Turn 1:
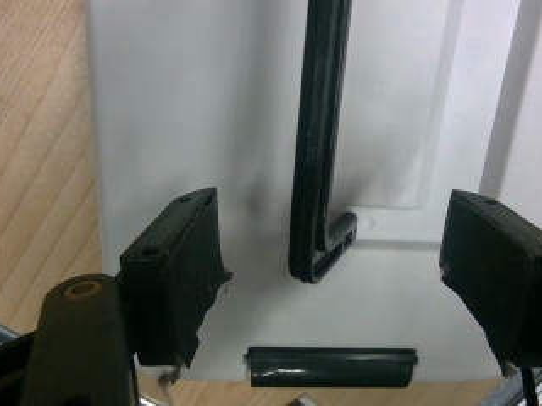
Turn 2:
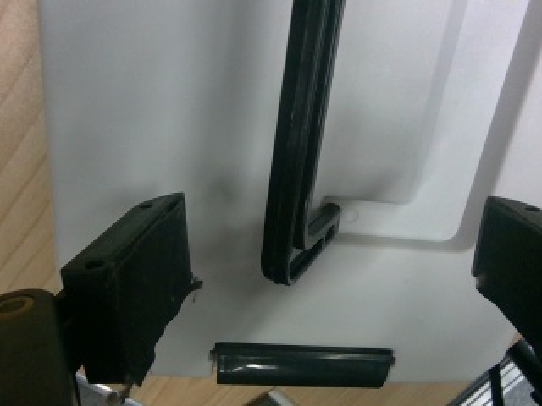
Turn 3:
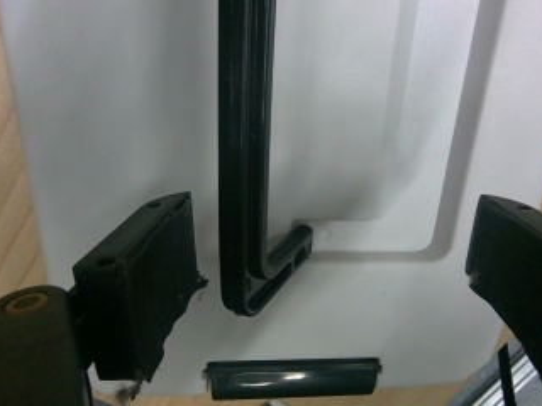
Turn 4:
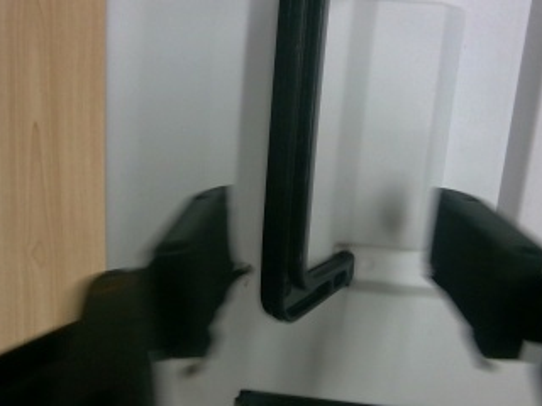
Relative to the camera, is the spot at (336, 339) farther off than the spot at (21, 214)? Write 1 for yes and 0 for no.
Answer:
0
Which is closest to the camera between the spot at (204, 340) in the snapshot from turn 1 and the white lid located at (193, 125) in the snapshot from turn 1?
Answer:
the white lid located at (193, 125) in the snapshot from turn 1
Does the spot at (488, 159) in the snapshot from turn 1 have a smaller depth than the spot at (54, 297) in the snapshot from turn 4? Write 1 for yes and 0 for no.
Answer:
1
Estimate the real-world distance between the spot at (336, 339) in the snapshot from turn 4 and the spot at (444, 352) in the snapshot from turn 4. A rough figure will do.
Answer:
40 mm
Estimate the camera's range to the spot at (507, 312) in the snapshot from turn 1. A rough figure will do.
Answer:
73 mm
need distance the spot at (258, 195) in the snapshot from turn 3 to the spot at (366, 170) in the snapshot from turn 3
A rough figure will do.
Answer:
57 mm
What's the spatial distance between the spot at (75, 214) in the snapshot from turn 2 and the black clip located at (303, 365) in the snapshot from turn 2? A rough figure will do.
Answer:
99 mm
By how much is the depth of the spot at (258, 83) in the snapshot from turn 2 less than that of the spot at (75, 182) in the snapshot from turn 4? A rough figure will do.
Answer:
177 mm
